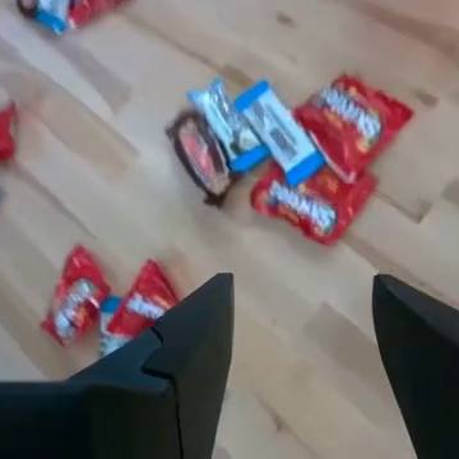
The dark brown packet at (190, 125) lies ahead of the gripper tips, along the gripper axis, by 26.8 centimeters.
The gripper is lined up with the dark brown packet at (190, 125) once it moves 8.3 centimeters to the left and 1.1 centimeters up.
